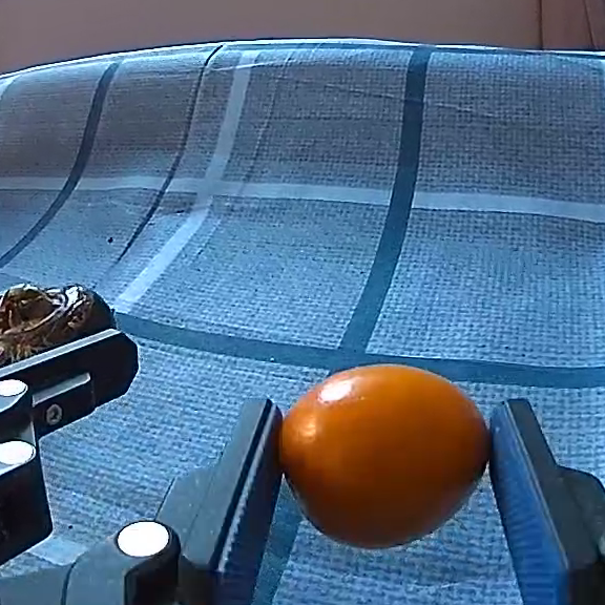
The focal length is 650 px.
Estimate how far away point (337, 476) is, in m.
0.103
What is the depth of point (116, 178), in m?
0.357
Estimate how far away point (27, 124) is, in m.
0.393
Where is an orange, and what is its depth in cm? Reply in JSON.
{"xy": [382, 447], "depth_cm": 10.4}
